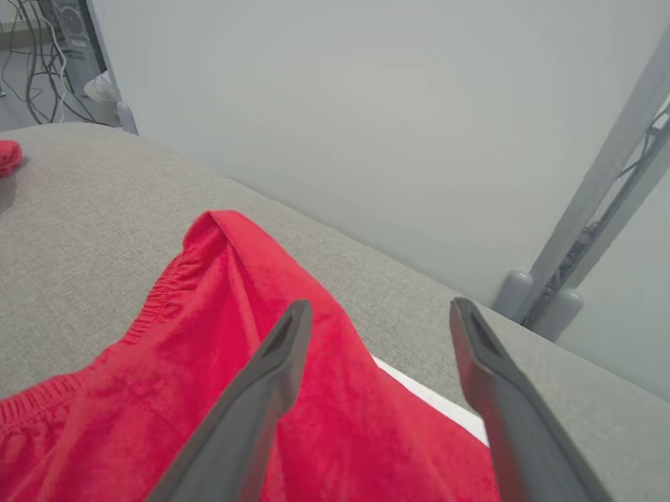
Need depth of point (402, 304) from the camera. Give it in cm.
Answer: 25.8
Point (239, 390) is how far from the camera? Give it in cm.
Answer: 7.2
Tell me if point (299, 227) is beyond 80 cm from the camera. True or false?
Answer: False.
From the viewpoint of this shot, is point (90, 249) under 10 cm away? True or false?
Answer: False.
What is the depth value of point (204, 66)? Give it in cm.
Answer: 66.0
